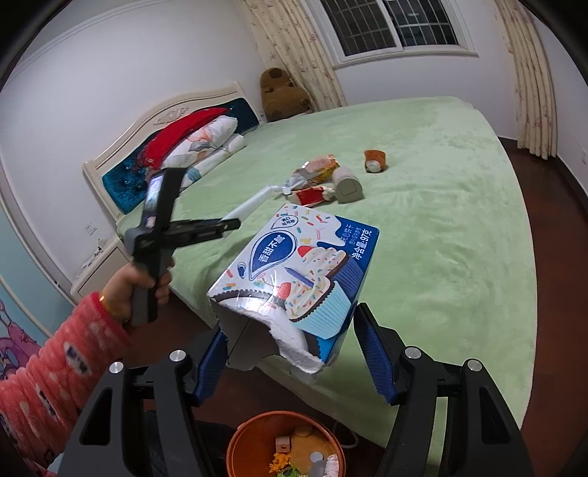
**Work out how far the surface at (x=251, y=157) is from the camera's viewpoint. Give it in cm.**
107.7 cm.

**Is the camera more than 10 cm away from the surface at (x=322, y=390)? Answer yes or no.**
Yes.

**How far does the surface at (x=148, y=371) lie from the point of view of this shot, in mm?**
66 mm.

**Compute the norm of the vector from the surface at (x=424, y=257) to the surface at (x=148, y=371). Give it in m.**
0.269 m.

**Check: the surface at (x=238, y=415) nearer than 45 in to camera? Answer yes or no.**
Yes.

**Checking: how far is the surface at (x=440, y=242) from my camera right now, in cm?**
23.9 cm.

